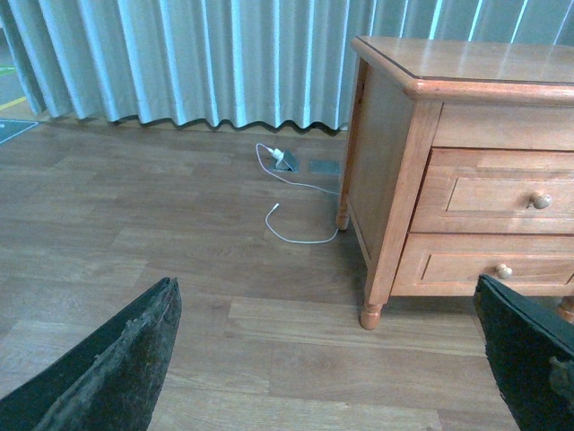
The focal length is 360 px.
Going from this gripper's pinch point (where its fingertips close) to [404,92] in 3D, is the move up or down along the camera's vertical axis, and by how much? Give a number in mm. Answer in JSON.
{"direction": "up", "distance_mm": 185}

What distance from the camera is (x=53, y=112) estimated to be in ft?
5.332

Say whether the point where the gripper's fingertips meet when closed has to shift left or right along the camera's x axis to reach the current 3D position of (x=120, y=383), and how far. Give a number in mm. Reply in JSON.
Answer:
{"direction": "left", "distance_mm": 43}

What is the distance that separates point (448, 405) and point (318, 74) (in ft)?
4.275

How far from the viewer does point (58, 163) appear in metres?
1.324

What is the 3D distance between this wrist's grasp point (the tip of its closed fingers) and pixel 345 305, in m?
0.736

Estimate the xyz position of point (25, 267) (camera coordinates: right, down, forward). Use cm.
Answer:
(-64.4, 11.4, 87.4)

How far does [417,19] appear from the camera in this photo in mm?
1360

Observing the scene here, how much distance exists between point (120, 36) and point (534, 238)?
5.236 feet

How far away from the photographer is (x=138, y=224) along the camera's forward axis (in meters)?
1.032

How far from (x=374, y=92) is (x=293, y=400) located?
22.45 inches

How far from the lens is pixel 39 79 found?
1.535 m

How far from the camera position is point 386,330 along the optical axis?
74.8 centimetres

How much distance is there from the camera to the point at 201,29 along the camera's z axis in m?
1.400

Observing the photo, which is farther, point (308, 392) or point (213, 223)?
point (213, 223)

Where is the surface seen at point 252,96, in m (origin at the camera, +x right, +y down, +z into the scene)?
(-0.150, -0.549, 1.580)

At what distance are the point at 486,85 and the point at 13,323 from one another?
947mm

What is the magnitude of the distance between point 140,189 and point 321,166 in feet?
2.171

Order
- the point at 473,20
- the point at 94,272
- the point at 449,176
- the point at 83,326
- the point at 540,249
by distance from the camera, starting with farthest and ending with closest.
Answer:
the point at 473,20 > the point at 94,272 > the point at 83,326 > the point at 540,249 > the point at 449,176

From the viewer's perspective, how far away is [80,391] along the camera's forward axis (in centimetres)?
6.2

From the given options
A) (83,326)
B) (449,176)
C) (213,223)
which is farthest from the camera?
(213,223)

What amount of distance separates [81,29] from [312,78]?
3.164ft

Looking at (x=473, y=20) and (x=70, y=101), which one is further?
(x=70, y=101)

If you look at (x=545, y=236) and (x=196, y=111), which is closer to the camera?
(x=545, y=236)

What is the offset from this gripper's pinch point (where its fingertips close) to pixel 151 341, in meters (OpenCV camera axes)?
(-0.040, 0.007, -0.019)

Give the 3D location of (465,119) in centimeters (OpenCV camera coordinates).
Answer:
(23.8, -13.4, 47.4)

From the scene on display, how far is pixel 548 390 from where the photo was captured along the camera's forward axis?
0.072 meters
